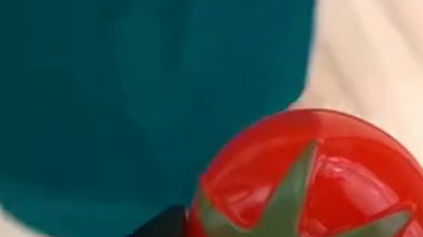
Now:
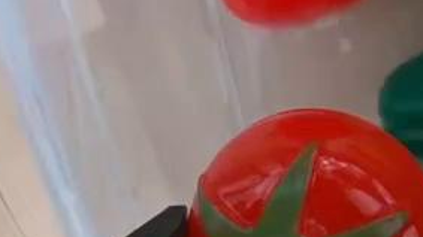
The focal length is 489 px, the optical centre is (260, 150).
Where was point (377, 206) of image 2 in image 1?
moved
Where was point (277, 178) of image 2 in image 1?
moved
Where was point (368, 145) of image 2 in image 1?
moved
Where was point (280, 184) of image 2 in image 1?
moved
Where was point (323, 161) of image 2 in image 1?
moved
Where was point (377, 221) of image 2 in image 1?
moved
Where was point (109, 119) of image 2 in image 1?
out of view
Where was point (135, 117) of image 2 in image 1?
out of view
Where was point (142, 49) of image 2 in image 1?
out of view
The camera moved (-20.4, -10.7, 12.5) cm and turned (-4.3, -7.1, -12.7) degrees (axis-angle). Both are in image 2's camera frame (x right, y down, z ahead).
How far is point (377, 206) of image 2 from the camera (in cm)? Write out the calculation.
Match in image 1: it moved, so can't triangulate
Depth by eye ≈ 8.2 cm
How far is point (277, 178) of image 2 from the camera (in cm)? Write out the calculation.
Match in image 1: it moved, so can't triangulate
Depth by eye ≈ 8.5 cm
